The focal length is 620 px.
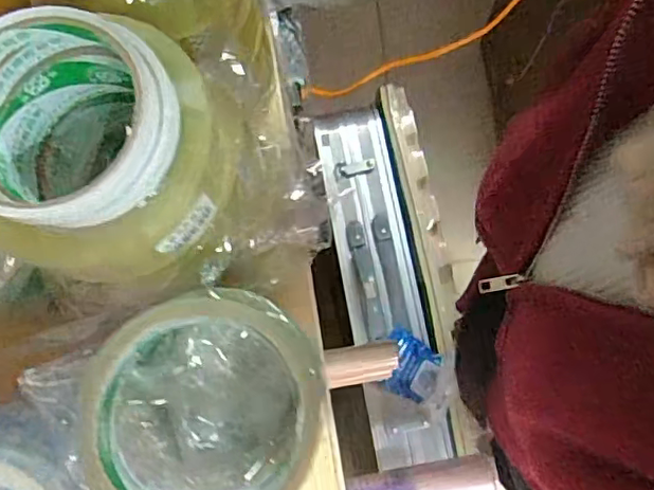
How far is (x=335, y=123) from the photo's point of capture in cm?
92.6

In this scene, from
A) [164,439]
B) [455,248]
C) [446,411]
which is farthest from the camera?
[455,248]

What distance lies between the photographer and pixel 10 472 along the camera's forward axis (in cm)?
28.1

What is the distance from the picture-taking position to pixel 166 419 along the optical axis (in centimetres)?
26.4

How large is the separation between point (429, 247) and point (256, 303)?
24.25 inches

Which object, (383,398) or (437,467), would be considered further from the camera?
(383,398)

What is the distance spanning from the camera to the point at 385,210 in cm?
87.7

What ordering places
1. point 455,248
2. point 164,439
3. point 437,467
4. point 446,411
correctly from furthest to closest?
point 455,248, point 446,411, point 437,467, point 164,439

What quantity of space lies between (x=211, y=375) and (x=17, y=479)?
104 mm

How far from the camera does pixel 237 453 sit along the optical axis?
0.843 feet

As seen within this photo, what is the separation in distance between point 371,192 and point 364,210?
0.029 m

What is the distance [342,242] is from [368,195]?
3.24 inches

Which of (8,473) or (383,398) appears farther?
(383,398)

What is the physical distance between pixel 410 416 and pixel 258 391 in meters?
0.572

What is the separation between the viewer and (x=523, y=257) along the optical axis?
1.255 feet

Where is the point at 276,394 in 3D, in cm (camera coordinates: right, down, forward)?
(-2.2, 6.7, 27.6)

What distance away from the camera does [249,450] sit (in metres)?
0.258

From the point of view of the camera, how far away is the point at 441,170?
907mm

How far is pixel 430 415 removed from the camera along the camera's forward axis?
2.626 feet

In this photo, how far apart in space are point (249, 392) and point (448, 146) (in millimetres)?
712

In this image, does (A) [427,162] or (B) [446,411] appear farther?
(A) [427,162]

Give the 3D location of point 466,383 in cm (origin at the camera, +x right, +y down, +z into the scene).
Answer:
(11.5, 11.5, 51.2)

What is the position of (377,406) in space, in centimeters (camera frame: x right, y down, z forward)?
(6.5, 21.0, 80.2)
